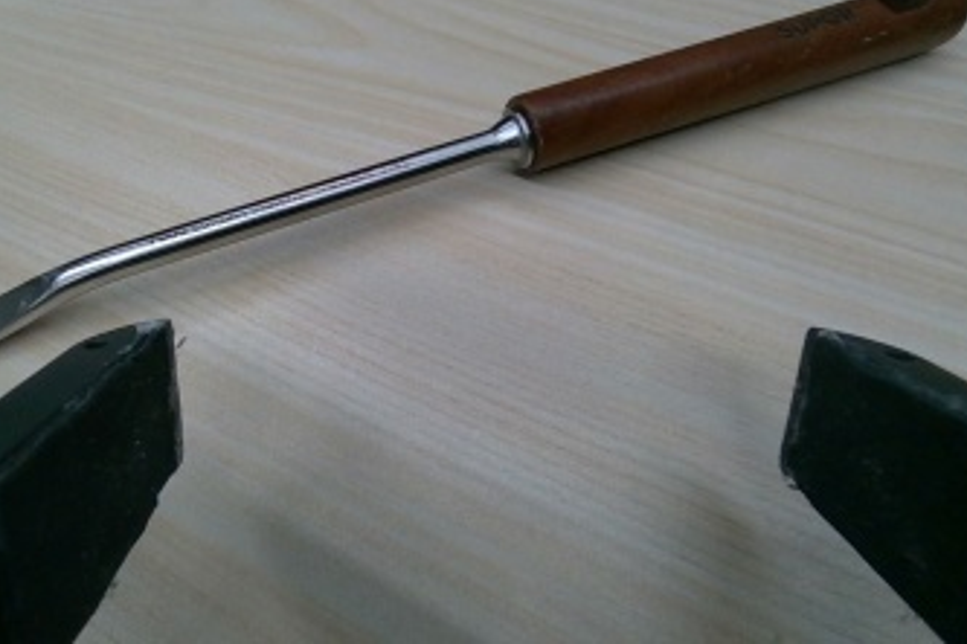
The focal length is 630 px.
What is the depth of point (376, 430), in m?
0.114
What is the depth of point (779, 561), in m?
0.099
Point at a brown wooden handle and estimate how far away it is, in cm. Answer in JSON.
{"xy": [596, 114], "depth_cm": 13.9}
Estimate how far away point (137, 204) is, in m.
0.149
